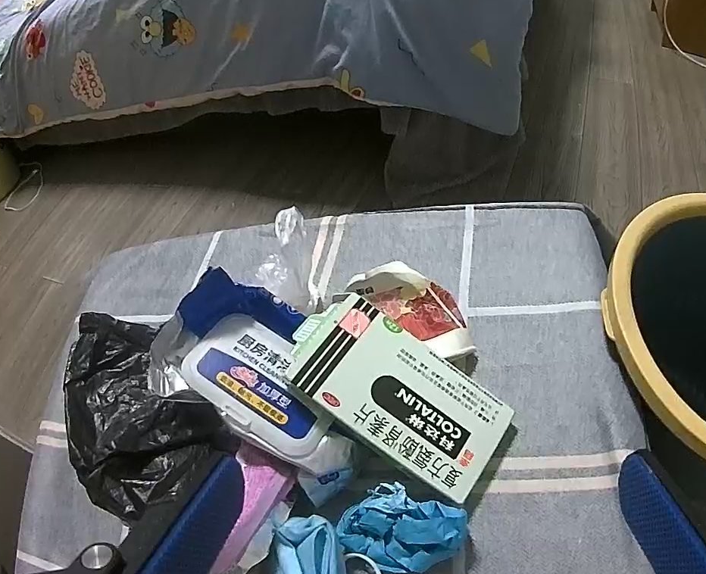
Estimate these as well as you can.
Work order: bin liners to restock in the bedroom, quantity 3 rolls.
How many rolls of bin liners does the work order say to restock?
3 rolls.

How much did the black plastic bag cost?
I can't tell from the photo.

What's the camera's distance to the grey checked cushion at (544, 563) in centimetres?
21.1 cm

I'd like to know the distance between the grey checked cushion at (544, 563) and the crumpled black bag at (127, 419). I need it in centimetres.
25.2 cm

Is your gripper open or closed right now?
It's open.

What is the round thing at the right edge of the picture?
A dark bin with a yellow rim.

Roughly how far is the green medicine box at (407, 403) from the spot at pixel (163, 138) in the actual scene in centimetres?
116.4 cm

Say the depth of the crumpled black bag at (127, 419). I need it in centimetres.
24.2 cm

